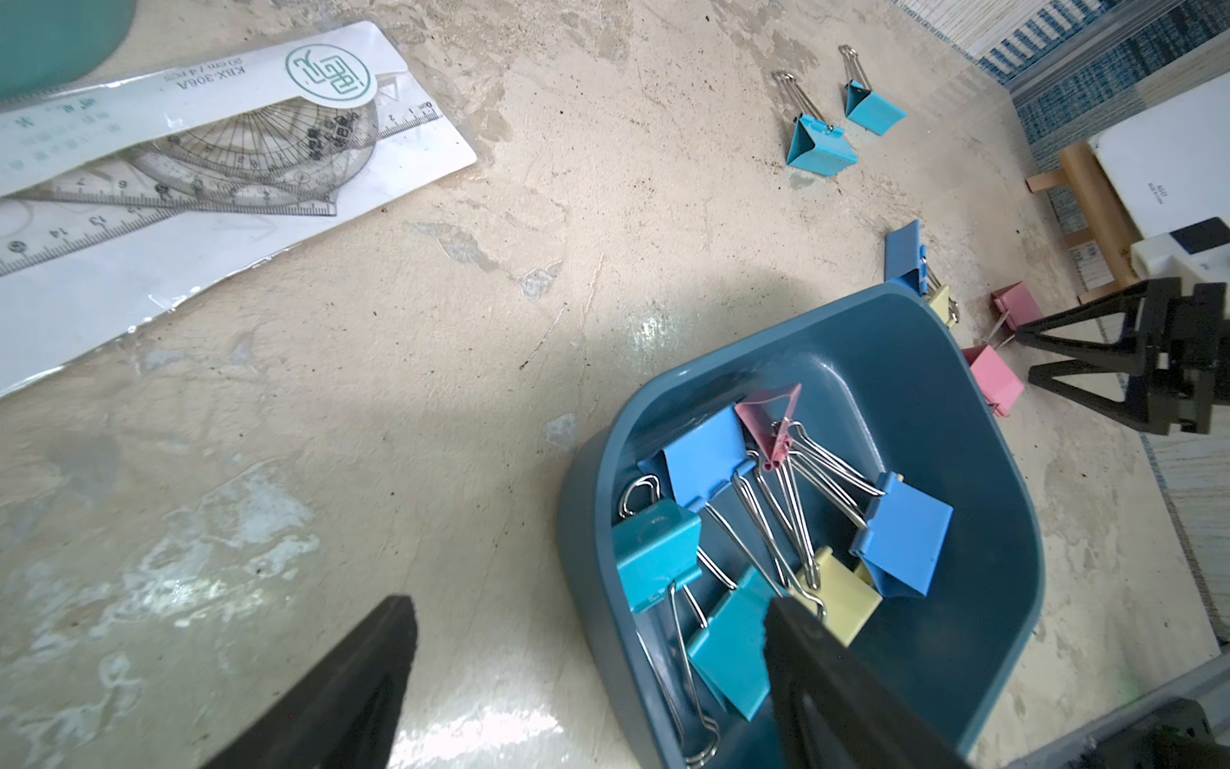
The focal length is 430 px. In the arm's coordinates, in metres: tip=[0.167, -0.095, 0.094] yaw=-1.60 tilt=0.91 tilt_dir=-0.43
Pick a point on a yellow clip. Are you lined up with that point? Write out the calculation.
Yellow clip: pixel (852, 599)
Going straight down, the gripper lands at: (509, 587)
Offset right in the picture ≈ 0.167 m
Offset up in the picture ≈ -0.011 m
Picture right, in the arm's axes = (cos(yaw), sin(yaw)) = (cos(-1.60), sin(-1.60)) = (-0.029, -1.000)
Picture up, in the arm's axes = (-sin(yaw), cos(yaw)) = (1.000, -0.029)
Move = offset right · picture right + offset up · picture up = 0.167 · (-0.029, -1.000) + (-0.011) · (1.000, -0.029) = (-0.016, -0.167) m
New position = tip + move = (0.167, -0.095) + (-0.016, -0.167) = (0.151, -0.262) m
Length of the move = √((-0.016)² + (-0.167)²) = 0.168 m
Lined up (within 0.02 m)? 0.168 ≥ 0.02, so no
